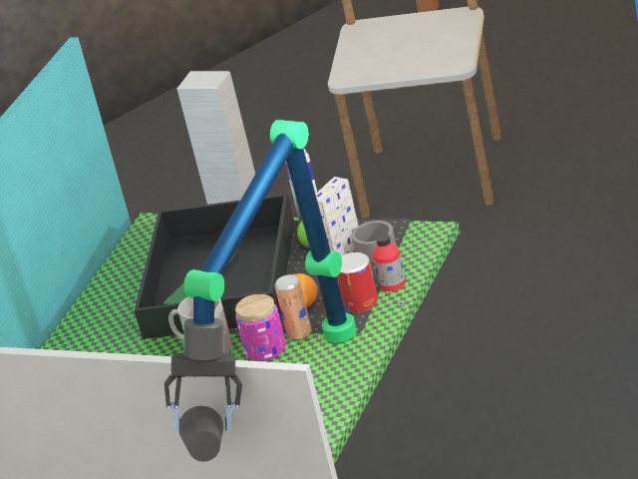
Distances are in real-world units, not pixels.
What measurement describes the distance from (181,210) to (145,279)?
0.917 feet

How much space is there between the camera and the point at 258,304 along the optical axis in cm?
478.5

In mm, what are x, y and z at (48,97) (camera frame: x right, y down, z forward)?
(-594, -312, 5105)

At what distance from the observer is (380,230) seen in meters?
5.101

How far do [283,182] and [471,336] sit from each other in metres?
1.151

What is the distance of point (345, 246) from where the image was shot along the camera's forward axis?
5075mm

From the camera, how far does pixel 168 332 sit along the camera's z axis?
4.960 m

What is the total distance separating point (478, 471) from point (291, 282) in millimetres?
1293

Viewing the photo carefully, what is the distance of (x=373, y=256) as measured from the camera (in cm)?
491.7

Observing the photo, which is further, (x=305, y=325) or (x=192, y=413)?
(x=305, y=325)

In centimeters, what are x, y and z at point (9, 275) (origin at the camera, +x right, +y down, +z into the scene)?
(-66.3, 7.8, 497.7)

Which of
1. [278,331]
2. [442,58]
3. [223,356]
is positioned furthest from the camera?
[442,58]

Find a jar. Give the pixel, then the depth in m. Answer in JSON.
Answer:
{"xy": [260, 327], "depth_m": 4.766}

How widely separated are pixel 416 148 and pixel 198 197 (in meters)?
0.703

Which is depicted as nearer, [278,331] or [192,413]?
[192,413]

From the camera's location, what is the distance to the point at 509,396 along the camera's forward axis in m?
6.134

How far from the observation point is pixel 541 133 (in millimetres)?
7255

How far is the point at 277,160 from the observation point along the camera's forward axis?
4512mm

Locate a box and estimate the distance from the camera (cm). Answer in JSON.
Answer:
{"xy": [338, 215], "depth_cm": 503.2}
